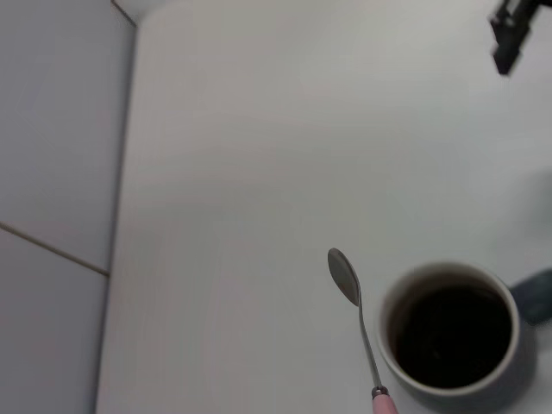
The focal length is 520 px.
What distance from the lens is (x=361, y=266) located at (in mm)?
437

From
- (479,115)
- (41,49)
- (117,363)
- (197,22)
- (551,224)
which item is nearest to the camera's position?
(551,224)

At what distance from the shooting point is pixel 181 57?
26.68 inches

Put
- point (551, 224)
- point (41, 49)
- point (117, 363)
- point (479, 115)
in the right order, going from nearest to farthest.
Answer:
point (551, 224)
point (479, 115)
point (117, 363)
point (41, 49)

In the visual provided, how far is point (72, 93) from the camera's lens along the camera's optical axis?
60.2cm

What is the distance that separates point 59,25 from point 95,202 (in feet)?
0.703

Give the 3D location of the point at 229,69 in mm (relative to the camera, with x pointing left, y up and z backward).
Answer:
(48, 166, -625)

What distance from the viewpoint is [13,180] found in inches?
19.16

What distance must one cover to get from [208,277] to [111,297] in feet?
0.382

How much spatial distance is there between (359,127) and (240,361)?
0.242 meters

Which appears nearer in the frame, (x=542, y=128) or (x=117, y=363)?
(x=542, y=128)

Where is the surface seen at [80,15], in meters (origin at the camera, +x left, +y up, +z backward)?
(0.235, 0.241, -0.659)

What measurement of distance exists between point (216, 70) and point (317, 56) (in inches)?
5.29

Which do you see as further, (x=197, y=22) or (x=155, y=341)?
(x=197, y=22)

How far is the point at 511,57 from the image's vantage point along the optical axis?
0.310 meters

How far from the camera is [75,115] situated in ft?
1.950

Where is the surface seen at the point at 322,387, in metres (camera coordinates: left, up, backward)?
(-0.040, -0.138, -0.408)

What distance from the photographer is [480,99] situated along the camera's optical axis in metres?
0.457

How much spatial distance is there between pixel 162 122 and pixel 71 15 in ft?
0.550

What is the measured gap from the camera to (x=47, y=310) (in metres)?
0.482

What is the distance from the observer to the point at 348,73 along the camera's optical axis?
539 mm

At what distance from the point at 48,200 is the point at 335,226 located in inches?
11.11

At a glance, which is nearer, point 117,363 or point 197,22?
point 117,363
